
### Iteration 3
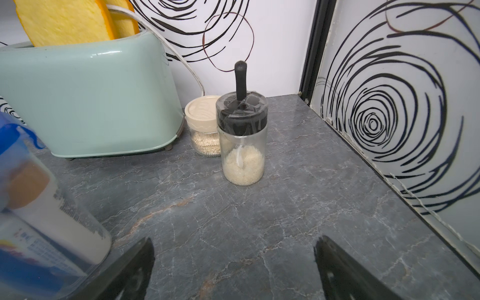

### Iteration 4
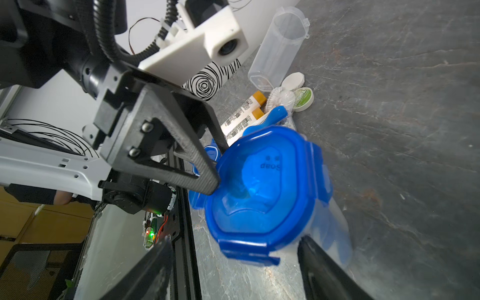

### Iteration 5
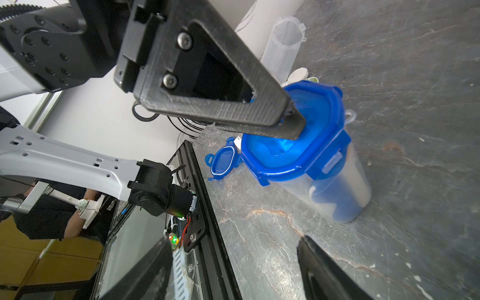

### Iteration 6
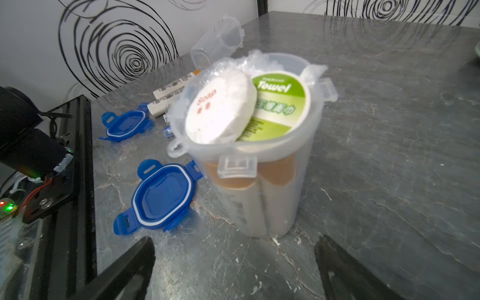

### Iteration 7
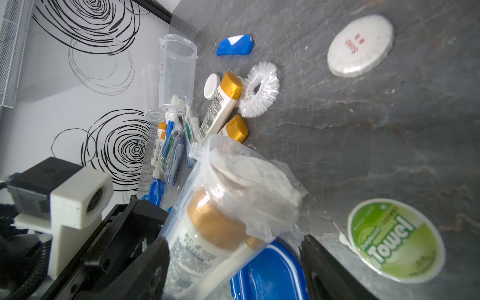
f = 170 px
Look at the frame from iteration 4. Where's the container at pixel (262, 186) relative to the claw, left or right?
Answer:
Right.
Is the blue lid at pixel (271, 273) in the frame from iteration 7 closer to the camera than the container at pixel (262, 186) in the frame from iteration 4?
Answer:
No.
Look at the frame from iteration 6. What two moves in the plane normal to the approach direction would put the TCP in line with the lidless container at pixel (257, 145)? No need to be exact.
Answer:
Right: 0.01 meters / up: 0.06 meters.
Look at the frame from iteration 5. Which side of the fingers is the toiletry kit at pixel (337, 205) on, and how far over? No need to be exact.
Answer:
Right: 0.10 meters.
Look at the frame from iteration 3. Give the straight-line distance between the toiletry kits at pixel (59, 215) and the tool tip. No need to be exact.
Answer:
0.14 meters.
